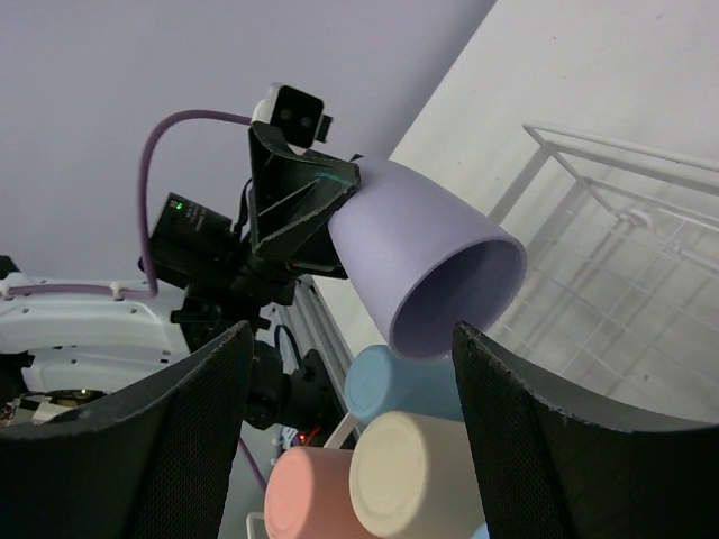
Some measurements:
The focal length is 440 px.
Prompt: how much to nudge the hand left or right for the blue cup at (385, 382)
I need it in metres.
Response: Should be 0.021 m to the right.

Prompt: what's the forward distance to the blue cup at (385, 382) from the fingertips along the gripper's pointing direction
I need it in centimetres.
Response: 5.1 cm forward.

